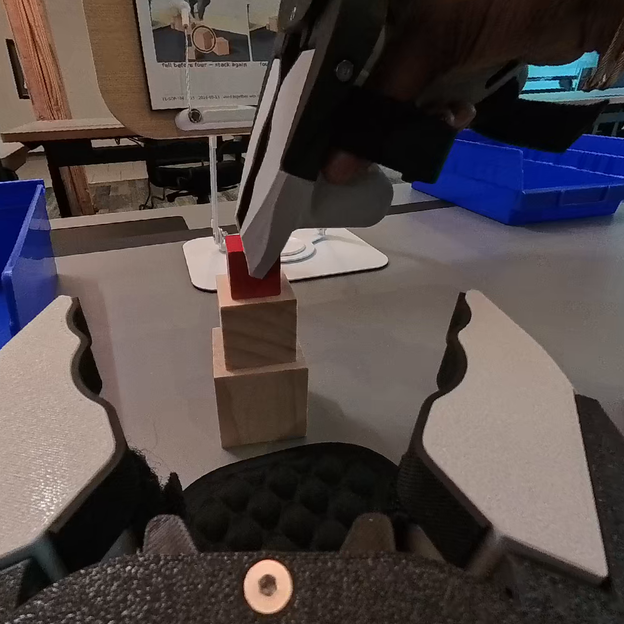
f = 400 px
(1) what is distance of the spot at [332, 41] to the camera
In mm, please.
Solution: 124 millimetres.
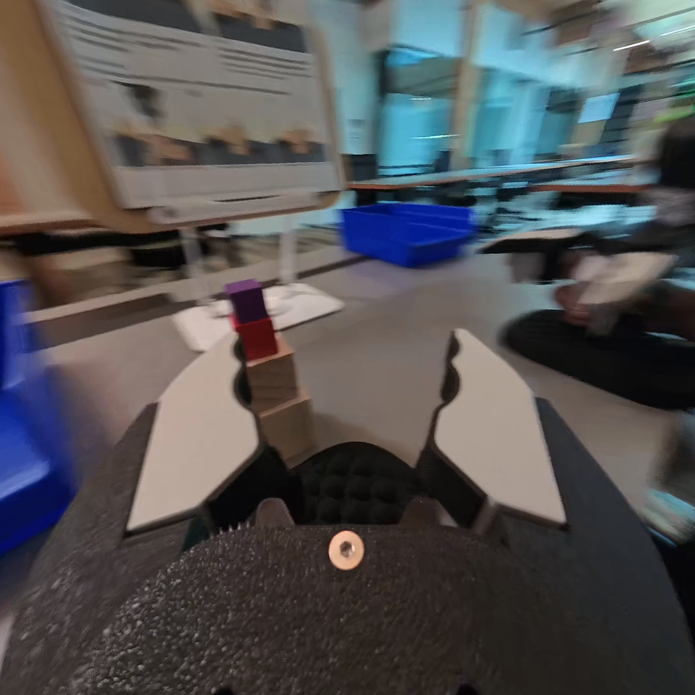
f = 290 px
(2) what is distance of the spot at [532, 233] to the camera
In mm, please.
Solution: 314 millimetres.
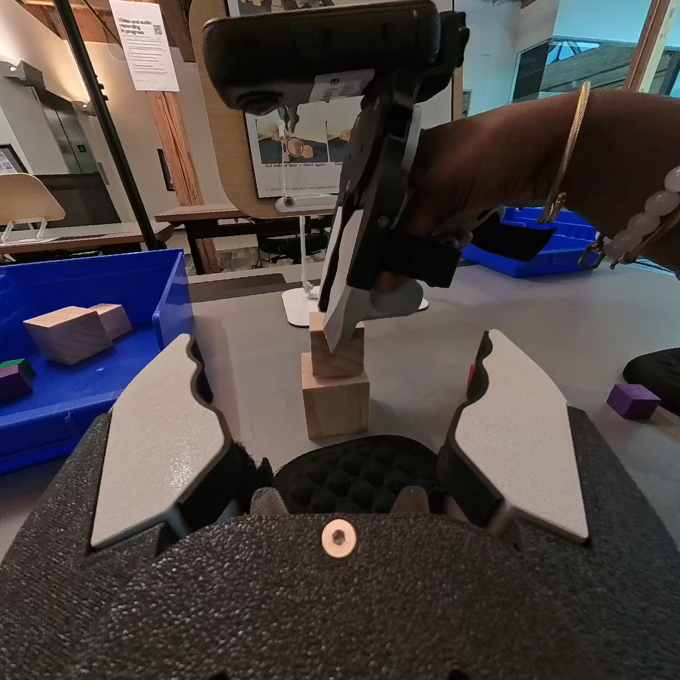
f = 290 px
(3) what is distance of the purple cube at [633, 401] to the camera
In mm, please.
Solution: 226 millimetres.
